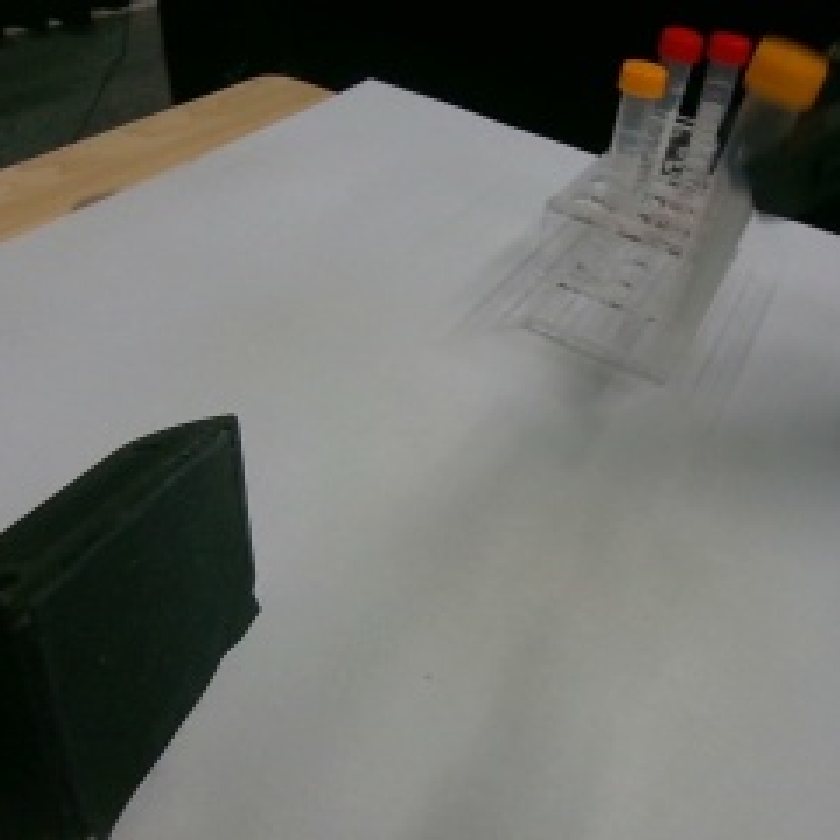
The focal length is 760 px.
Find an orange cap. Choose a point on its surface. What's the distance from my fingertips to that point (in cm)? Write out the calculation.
Where the fingertips would meet: at (603, 471), depth ≈ 11.4 cm
Orange cap: at (789, 64), depth ≈ 21.1 cm
Ahead = object depth - fingertip depth = 21.1 - 11.4 = 9.7 cm
Right of the fingertips ≈ 6.0 cm
Down from the fingertips ≈ -10.7 cm
Distance = sqrt(ahead^2 + right^2 + down^2) = sqrt(9.7^2 + 6.0^2 + (-10.7)^2) = 15.6 cm
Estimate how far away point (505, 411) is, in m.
0.347
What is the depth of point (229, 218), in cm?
42.9
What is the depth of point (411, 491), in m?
0.303
